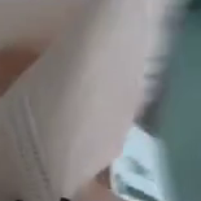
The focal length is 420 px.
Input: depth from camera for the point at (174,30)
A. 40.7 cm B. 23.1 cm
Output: B
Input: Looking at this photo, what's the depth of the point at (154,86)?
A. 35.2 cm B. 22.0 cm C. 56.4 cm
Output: B
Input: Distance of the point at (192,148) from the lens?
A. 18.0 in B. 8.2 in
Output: B
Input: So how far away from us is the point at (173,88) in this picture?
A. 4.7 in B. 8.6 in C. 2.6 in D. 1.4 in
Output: B
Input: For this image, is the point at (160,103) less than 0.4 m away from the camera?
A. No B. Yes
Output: B
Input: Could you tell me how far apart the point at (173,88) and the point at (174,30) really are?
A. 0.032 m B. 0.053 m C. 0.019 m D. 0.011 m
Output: A
